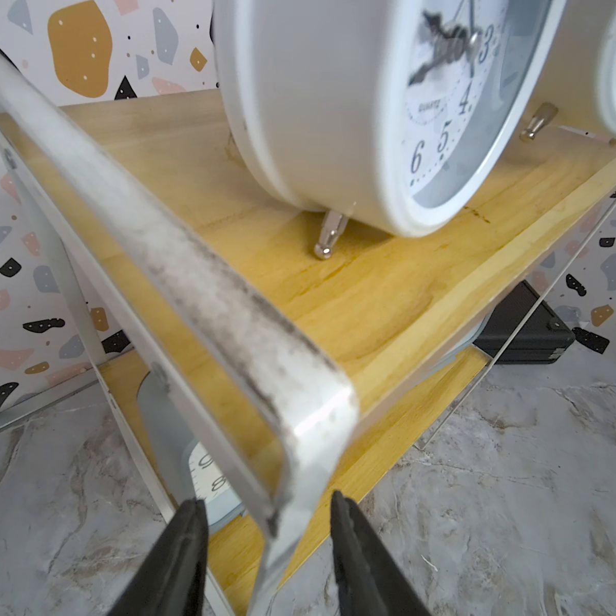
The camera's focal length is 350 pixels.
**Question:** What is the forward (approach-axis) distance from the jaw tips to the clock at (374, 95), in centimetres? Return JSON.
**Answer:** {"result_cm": 1.0}

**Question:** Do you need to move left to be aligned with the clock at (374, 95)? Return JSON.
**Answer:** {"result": false}

